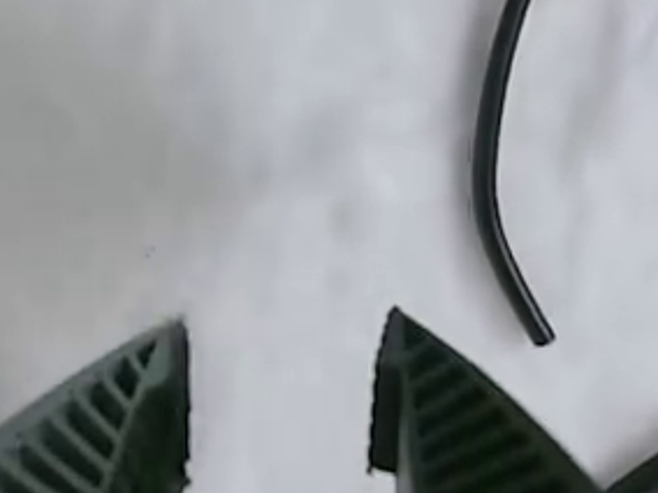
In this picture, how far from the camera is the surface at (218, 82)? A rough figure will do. 157 millimeters.
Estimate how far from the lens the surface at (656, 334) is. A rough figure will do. 161 millimeters.
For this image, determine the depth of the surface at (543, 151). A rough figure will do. 157 millimeters.
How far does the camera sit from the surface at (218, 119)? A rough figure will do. 158 millimeters.
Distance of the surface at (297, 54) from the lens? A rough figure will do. 156 millimeters.
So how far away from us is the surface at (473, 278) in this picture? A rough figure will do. 160 millimeters.
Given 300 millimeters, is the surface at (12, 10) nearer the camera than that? Yes.
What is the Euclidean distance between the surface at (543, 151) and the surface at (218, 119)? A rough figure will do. 49 millimeters.
